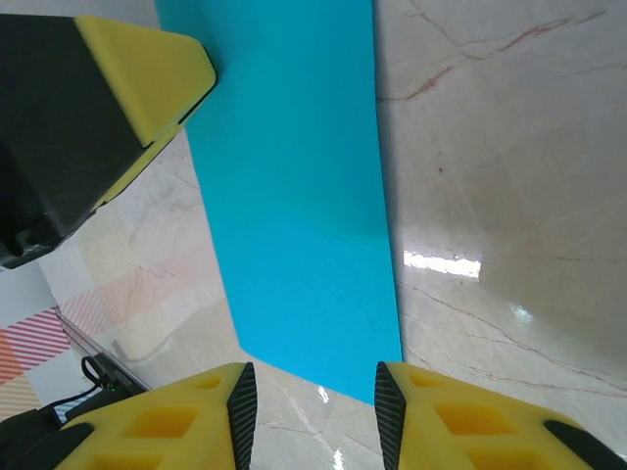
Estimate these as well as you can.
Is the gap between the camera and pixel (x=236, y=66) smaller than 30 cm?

yes

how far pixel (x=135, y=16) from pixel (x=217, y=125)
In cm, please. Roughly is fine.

roughly 6 cm

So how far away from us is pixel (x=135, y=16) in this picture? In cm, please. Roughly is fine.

roughly 17 cm

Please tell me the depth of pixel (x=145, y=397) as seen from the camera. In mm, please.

roughly 72 mm

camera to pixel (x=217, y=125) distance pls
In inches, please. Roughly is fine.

roughly 6 in

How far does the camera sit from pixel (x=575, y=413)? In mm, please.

roughly 97 mm

